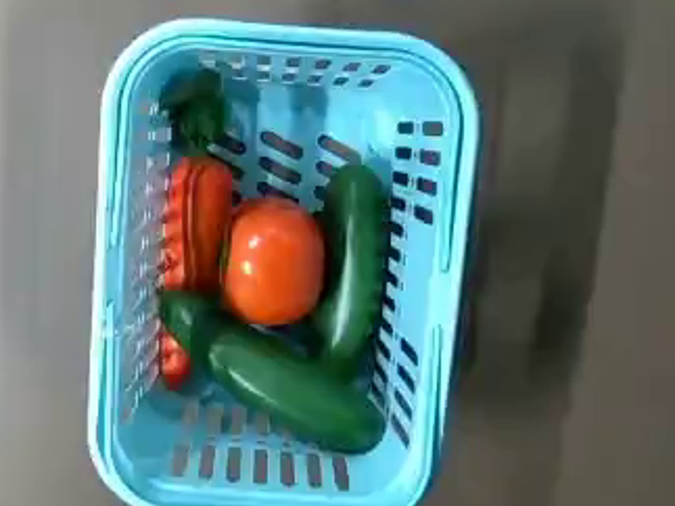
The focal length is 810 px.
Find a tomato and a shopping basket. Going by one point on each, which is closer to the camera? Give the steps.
Tomato: pixel (274, 262), depth ≈ 51.3 cm
Shopping basket: pixel (128, 481), depth ≈ 46.4 cm
Depths: 46.4 < 51.3
Answer: shopping basket
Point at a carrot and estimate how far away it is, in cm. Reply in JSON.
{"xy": [191, 235], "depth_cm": 54.8}
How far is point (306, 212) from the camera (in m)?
0.537
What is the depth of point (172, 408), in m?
0.570
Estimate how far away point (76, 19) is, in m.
0.564
